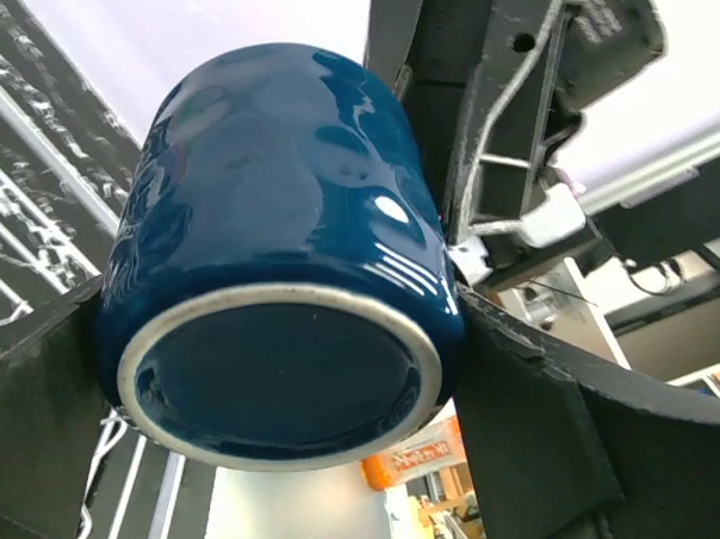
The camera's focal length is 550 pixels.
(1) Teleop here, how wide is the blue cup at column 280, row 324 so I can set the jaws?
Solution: 2.9in
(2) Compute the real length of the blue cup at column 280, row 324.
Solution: 4.4in
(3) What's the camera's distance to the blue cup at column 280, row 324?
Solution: 4.1in
